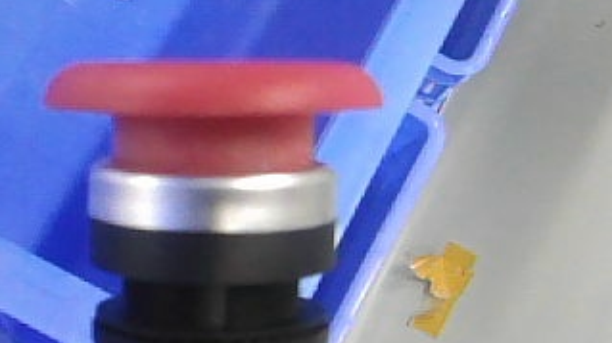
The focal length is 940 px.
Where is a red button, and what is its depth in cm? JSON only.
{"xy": [188, 117], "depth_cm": 9.2}
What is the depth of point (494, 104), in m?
1.30
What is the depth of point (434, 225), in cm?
124.4
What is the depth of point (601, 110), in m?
1.30
